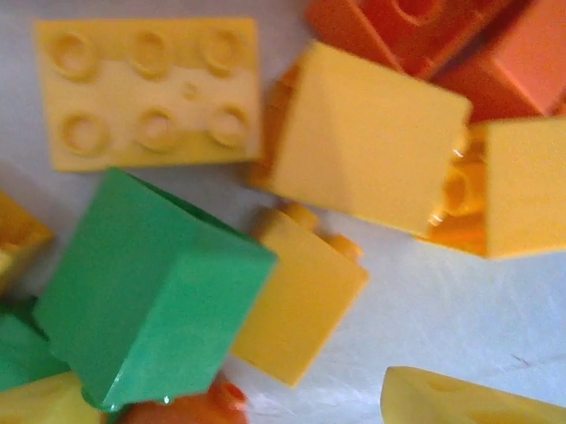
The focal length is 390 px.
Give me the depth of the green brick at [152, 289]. Roughly 70 mm.
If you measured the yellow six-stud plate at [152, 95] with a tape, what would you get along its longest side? I'd guess 47 mm.
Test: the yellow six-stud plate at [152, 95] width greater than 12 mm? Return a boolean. True
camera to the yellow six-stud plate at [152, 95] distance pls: Maybe 86 mm.
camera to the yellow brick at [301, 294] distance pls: Approximately 103 mm.
